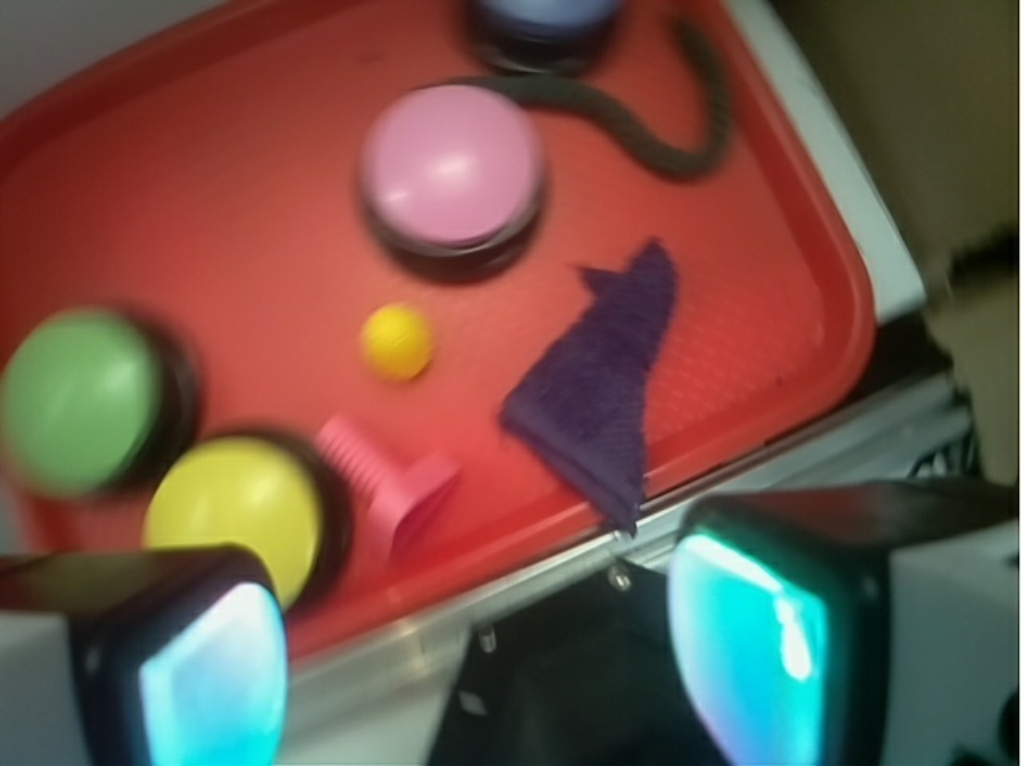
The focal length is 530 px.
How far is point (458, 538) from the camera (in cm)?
23.6
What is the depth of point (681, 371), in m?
0.249
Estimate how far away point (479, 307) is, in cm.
24.7
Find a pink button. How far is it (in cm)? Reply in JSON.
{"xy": [452, 163], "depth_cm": 22.0}
